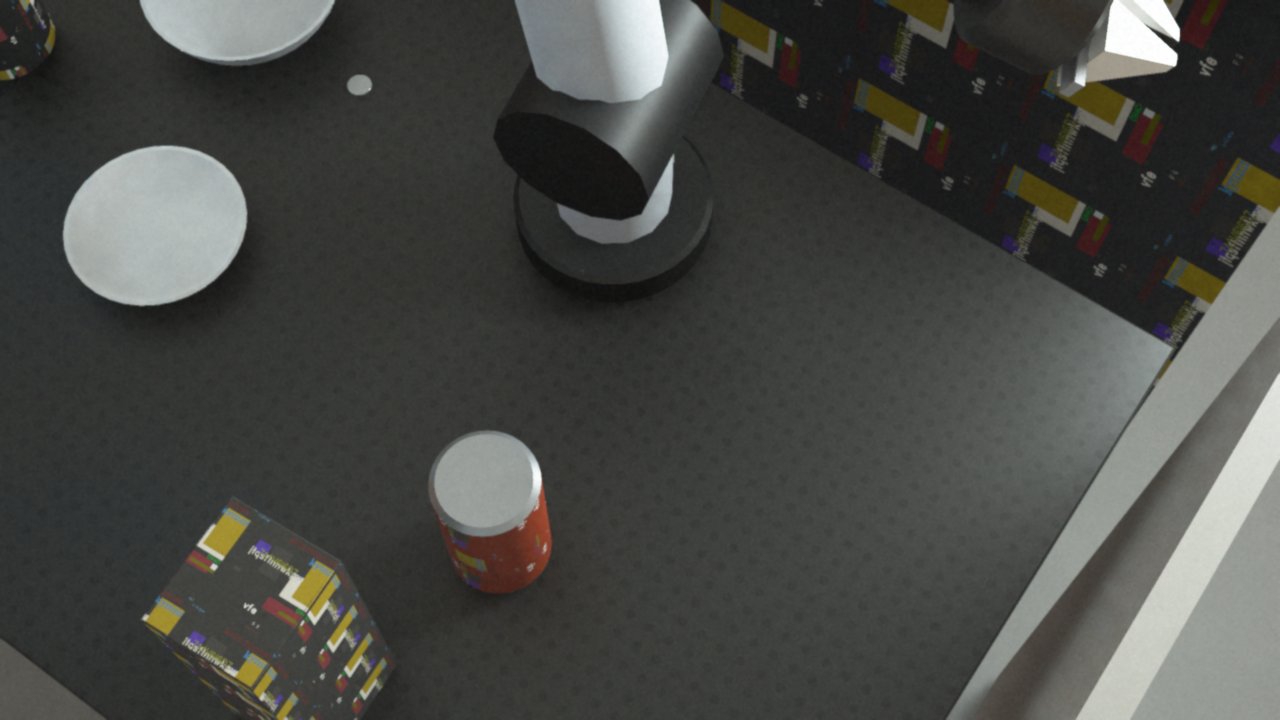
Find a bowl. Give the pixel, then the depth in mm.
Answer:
(155, 225), 1176 mm

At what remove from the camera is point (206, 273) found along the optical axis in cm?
115.3

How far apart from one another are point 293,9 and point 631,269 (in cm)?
35.1

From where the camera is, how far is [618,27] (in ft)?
3.047

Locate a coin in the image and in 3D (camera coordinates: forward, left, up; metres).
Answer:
(359, 85), at (1.226, 0.207, 0.203)

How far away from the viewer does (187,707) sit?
40.80 inches

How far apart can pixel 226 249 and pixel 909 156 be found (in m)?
0.622

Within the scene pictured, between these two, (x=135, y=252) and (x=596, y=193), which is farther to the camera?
(x=135, y=252)

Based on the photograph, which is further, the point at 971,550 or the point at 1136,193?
the point at 1136,193

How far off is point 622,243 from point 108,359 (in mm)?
361

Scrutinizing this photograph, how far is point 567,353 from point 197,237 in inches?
10.91

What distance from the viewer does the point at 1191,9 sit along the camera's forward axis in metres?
1.123

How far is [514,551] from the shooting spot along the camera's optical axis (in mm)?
996

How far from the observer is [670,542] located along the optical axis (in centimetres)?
108.0

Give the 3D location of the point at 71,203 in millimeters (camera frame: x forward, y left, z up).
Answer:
(1156, 396, 109)

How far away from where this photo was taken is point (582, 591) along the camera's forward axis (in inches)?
41.99

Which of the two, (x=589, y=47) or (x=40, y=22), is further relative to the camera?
(x=40, y=22)

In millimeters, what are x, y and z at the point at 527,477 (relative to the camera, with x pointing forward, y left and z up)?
(969, 66, -69)

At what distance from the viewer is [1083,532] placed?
6.505ft
